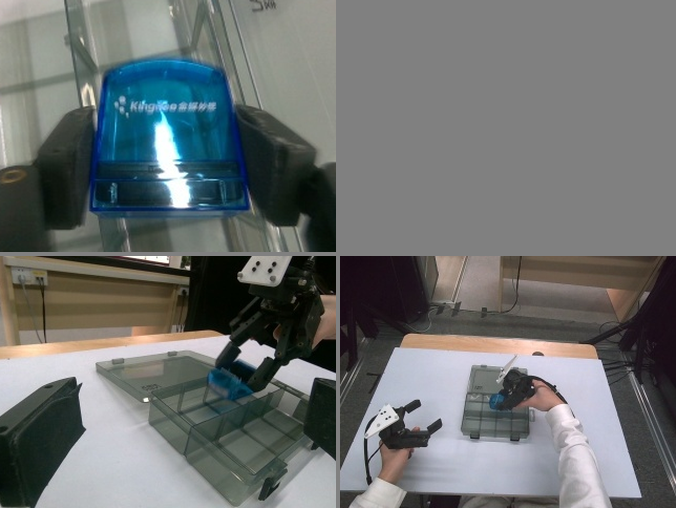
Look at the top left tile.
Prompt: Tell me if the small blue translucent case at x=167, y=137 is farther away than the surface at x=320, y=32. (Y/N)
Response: N

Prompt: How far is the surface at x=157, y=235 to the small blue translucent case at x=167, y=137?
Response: I get 7.7cm.

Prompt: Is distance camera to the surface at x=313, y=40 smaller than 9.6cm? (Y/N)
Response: N

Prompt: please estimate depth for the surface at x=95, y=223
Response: I'd estimate 14.5cm.

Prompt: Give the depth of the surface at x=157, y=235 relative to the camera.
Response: Its depth is about 14.4cm.

